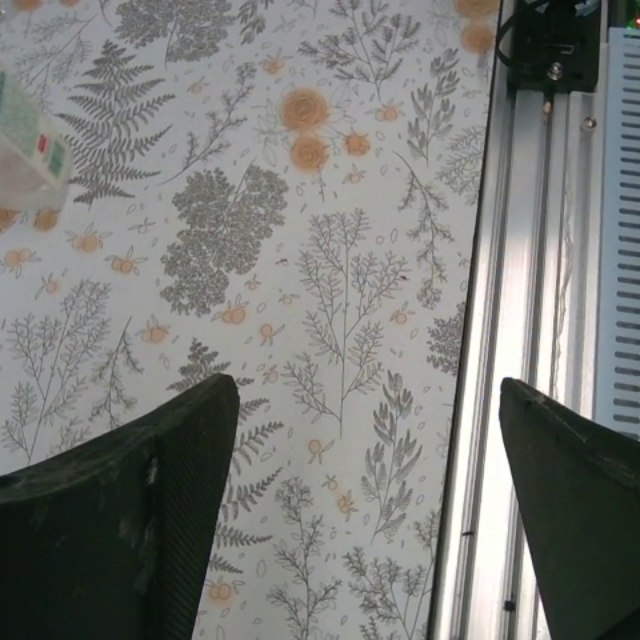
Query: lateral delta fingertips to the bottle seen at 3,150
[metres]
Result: left 0.228 metres
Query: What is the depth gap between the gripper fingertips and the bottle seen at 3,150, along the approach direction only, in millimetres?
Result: ~205 millimetres
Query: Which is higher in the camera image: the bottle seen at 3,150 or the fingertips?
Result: the bottle seen at 3,150
